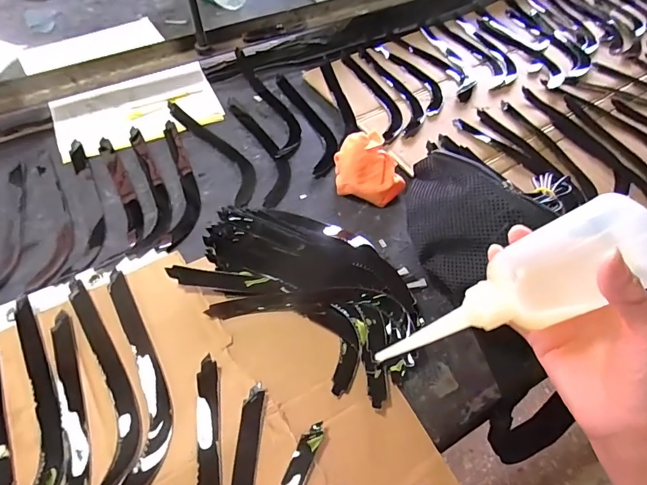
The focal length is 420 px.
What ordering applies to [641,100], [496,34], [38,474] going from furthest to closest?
[496,34] > [641,100] > [38,474]

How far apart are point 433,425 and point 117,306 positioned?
32.3 centimetres

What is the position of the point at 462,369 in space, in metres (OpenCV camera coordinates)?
(0.135, 0.123, 0.395)

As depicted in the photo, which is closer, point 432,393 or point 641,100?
point 432,393

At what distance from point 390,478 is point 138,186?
1.418 feet

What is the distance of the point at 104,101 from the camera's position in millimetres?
608

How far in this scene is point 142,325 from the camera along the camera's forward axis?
411 millimetres

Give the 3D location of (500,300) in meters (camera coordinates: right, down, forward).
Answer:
(0.113, 0.037, 0.259)

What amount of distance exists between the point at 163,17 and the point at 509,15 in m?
0.644

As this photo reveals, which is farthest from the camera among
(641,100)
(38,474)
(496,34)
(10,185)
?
(496,34)

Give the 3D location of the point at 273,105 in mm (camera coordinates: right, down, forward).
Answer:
(-72, -202, 619)

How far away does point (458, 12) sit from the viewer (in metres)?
0.764

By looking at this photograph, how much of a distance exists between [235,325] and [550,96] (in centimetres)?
55.9

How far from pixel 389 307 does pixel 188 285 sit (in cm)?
20.5

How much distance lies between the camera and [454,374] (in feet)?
1.291

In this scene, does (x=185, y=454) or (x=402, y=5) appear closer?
(x=185, y=454)

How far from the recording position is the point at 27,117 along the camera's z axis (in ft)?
1.934

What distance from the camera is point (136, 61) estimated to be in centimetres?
60.0

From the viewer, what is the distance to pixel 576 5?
801 mm

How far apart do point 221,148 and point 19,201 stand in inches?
9.57

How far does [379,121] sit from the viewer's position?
0.577 meters

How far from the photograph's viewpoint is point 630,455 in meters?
0.244
